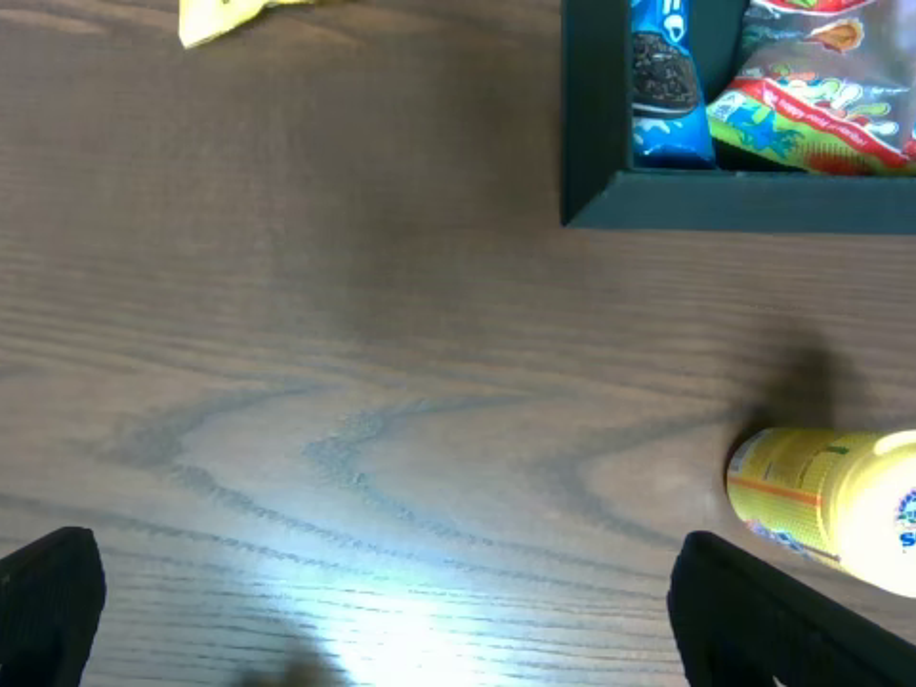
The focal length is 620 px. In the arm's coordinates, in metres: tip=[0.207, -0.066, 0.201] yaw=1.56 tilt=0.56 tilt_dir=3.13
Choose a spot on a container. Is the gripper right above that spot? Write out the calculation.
Container: pixel (857, 497)
Spot straight below the gripper: (377, 456)
Offset right in the image ≈ 0.168 m
Offset up in the image ≈ -0.006 m
Image right, in the arm's axes = (cos(yaw), sin(yaw)) = (cos(1.56), sin(1.56)) = (0.011, 1.000)
Image up, in the arm's axes = (-sin(yaw), cos(yaw)) = (-1.000, 0.011)
Move = offset right · image right + offset up · image up = 0.168 · (0.011, 1.000) + (-0.006) · (-1.000, 0.011) = (0.008, 0.168) m
Goal = tip + move = (0.207, -0.066) + (0.008, 0.168) = (0.215, 0.102) m
Length of the move = √(0.008² + 0.168²) = 0.168 m
Lined up (within 0.02 m)? 0.168 ≥ 0.02, so no
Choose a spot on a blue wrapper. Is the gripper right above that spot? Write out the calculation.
Blue wrapper: pixel (670, 134)
Spot straight below the gripper: (377, 456)
Offset right in the image ≈ 0.122 m
Offset up in the image ≈ 0.138 m
Image right, in the arm's axes = (cos(yaw), sin(yaw)) = (cos(1.56), sin(1.56)) = (0.011, 1.000)
Image up, in the arm's axes = (-sin(yaw), cos(yaw)) = (-1.000, 0.011)
Move = offset right · image right + offset up · image up = 0.122 · (0.011, 1.000) + 0.138 · (-1.000, 0.011) = (-0.137, 0.124) m
Goal = tip + move = (0.207, -0.066) + (-0.137, 0.124) = (0.070, 0.058) m
Length of the move = √((-0.137)² + 0.124²) = 0.185 m
Lined up (within 0.02 m)? 0.185 ≥ 0.02, so no
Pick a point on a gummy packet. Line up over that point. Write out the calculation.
Gummy packet: pixel (844, 104)
Spot straight below the gripper: (377, 456)
Offset right in the image ≈ 0.203 m
Offset up in the image ≈ 0.158 m
Image right, in the arm's axes = (cos(yaw), sin(yaw)) = (cos(1.56), sin(1.56)) = (0.011, 1.000)
Image up, in the arm's axes = (-sin(yaw), cos(yaw)) = (-1.000, 0.011)
Move = offset right · image right + offset up · image up = 0.203 · (0.011, 1.000) + 0.158 · (-1.000, 0.011) = (-0.156, 0.205) m
Goal = tip + move = (0.207, -0.066) + (-0.156, 0.205) = (0.051, 0.139) m
Length of the move = √((-0.156)² + 0.205²) = 0.258 m
Lined up to begin with (within 0.02 m)? 0.258 ≥ 0.02, so no
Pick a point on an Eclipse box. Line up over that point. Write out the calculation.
Eclipse box: pixel (619, 197)
Spot straight below the gripper: (377, 456)
Offset right in the image ≈ 0.103 m
Offset up in the image ≈ 0.114 m
Image right, in the arm's axes = (cos(yaw), sin(yaw)) = (cos(1.56), sin(1.56)) = (0.011, 1.000)
Image up, in the arm's axes = (-sin(yaw), cos(yaw)) = (-1.000, 0.011)
Move = offset right · image right + offset up · image up = 0.103 · (0.011, 1.000) + 0.114 · (-1.000, 0.011) = (-0.113, 0.104) m
Goal = tip + move = (0.207, -0.066) + (-0.113, 0.104) = (0.094, 0.038) m
Length of the move = √((-0.113)² + 0.104²) = 0.154 m
Lined up to begin with (within 0.02 m)? 0.154 ≥ 0.02, so no
